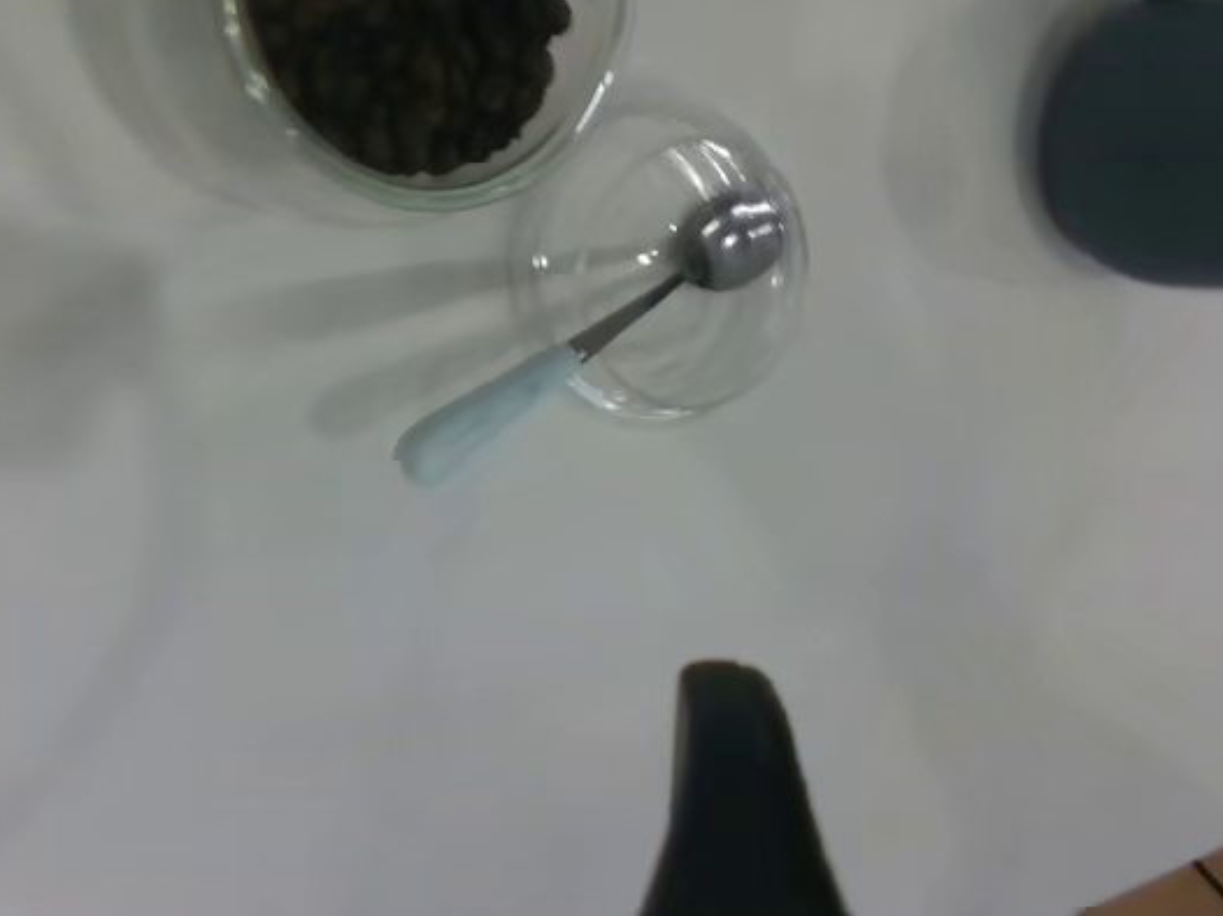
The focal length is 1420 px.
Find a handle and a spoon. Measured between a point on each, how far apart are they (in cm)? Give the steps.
Handle: pixel (435, 447), depth ≈ 38.1 cm
Spoon: pixel (726, 247), depth ≈ 41.4 cm
Offset across the image ≈ 10.1 cm
Depth offset = 41.4 - 38.1 = 3.3 cm
Total distance = √(offset across the image² + depth offset²) = √(10.1² + 3.3²) = 10.6 cm
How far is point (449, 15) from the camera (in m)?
0.289
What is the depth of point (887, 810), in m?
0.488
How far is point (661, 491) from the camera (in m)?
0.423
